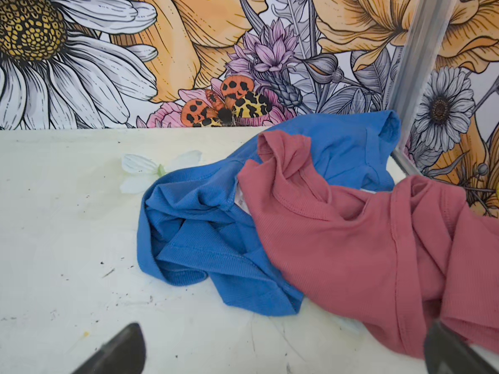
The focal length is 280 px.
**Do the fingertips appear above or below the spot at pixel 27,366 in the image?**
Above

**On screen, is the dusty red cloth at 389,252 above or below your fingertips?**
Above

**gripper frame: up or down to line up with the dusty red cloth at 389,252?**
down

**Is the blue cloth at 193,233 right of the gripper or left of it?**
left

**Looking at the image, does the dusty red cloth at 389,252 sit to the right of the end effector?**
Yes

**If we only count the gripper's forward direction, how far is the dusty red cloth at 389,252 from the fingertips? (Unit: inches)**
4.7

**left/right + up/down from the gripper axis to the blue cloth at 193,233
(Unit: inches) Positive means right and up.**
(-3.2, -2.9)

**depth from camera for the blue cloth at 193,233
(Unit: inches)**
10.2

